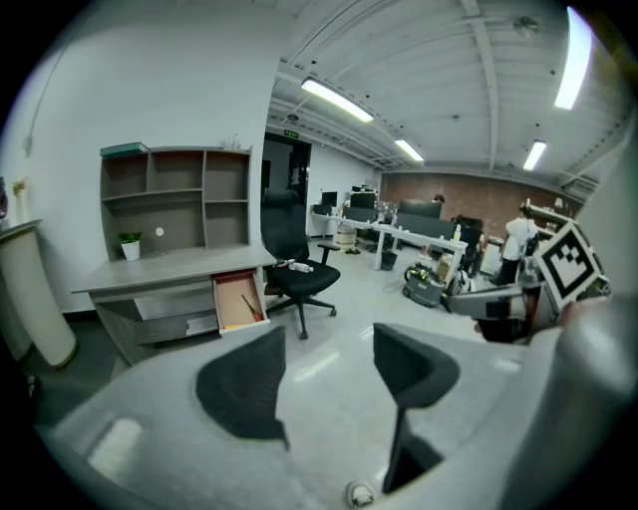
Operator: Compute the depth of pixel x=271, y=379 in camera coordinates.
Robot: 0.2 ft.
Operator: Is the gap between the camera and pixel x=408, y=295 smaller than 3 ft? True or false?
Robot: False.
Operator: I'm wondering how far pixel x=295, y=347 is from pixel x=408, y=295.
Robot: 4.8 ft.
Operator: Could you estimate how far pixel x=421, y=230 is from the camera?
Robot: 5.9 ft.
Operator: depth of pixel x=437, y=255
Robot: 12.0 ft.
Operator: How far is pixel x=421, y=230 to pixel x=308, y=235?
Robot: 9.5 ft.
